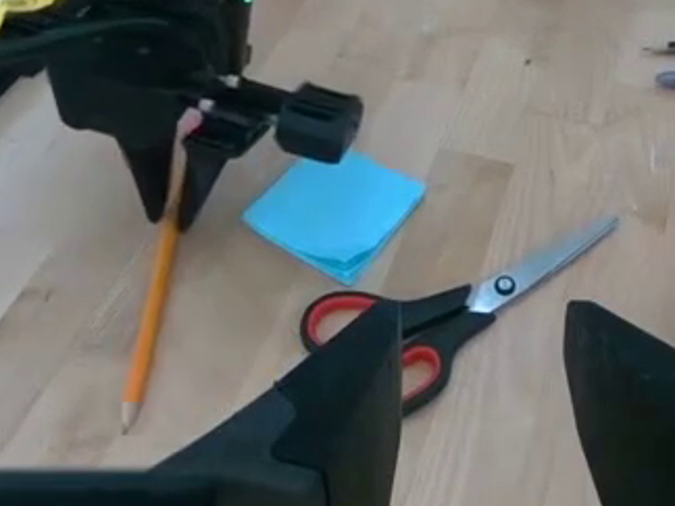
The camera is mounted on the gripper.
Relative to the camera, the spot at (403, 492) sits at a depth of 0.30 m.
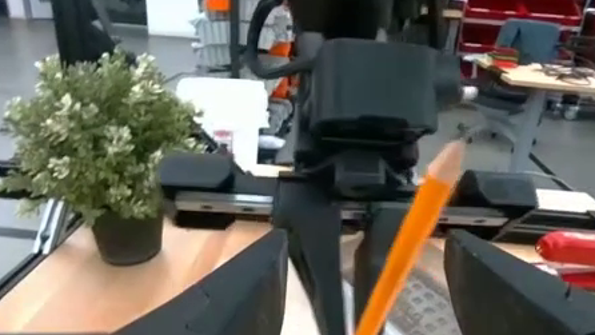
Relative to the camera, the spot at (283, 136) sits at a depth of 3.17 m.
